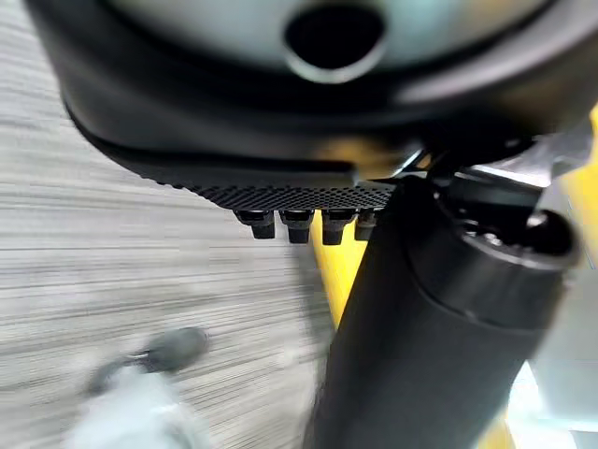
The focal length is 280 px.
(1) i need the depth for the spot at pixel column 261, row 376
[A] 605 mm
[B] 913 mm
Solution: A
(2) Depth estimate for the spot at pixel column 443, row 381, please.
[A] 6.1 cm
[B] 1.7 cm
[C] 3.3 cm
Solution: A
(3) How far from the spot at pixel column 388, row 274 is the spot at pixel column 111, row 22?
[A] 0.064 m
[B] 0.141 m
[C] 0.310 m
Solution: A
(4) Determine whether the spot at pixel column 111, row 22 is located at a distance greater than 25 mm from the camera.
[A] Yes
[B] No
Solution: A
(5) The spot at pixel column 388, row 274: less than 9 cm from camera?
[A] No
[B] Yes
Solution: B
